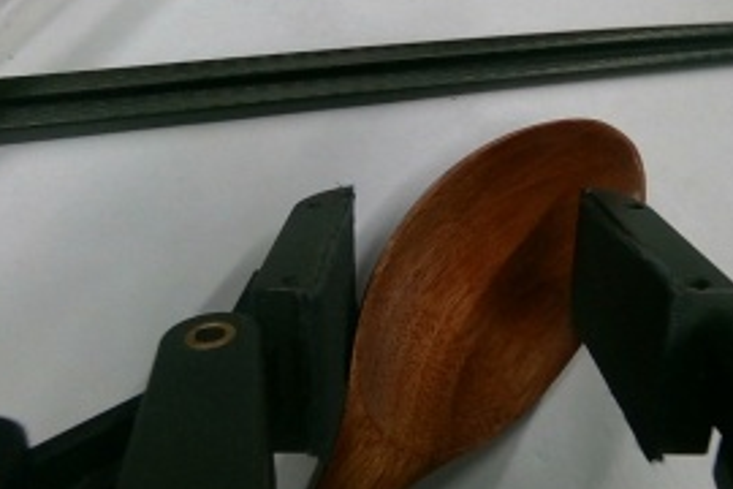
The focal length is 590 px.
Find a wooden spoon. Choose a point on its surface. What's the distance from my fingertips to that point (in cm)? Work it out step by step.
Where the fingertips would meet: at (465, 237), depth ≈ 11.4 cm
Wooden spoon: at (465, 340), depth ≈ 9.4 cm
Forward = object depth - fingertip depth = 9.4 - 11.4 = -2.0 cm
Right of the fingertips ≈ -0.2 cm
Down from the fingertips ≈ 1.5 cm
Straight-line distance = √(forward² + right² + down²) = √((-2.0)² + (-0.2)² + 1.5²) = 2.5 cm
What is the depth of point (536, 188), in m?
0.104
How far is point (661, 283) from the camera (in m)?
0.070
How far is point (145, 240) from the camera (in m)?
0.115
